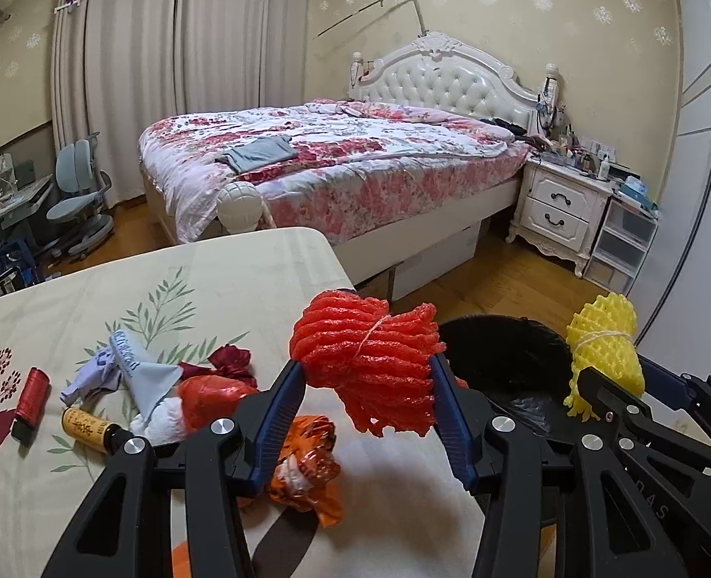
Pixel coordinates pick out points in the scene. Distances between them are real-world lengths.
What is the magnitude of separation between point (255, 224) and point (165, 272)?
28.8 centimetres

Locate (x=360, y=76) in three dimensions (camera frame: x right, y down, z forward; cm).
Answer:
(3.9, -200.4, 247.6)

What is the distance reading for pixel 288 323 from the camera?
26.5 cm

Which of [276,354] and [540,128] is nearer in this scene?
[276,354]

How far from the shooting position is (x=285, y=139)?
71.6cm

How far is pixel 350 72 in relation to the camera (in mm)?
2510

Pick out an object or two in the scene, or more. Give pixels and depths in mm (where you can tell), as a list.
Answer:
- desk chair (76, 183)
- white nightstand (559, 210): 1433 mm
- red tube (30, 397)
- brown bottle (87, 426)
- bin (503, 352): 392 mm
- bed (340, 158): 775 mm

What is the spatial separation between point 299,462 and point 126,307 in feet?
0.859

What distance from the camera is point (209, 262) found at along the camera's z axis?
338 mm

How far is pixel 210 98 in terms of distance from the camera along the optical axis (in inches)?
87.61

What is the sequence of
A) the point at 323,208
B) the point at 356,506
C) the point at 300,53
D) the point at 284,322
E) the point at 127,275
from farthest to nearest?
the point at 300,53, the point at 323,208, the point at 127,275, the point at 284,322, the point at 356,506

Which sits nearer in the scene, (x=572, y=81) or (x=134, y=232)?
(x=572, y=81)

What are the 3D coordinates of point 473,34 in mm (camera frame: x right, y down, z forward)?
(857, -1886, 1624)

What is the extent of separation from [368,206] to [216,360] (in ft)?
2.309

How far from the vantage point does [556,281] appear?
1461mm

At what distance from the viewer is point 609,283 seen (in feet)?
4.523

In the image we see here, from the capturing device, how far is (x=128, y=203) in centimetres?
218.3

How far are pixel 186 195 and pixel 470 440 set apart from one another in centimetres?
71.8
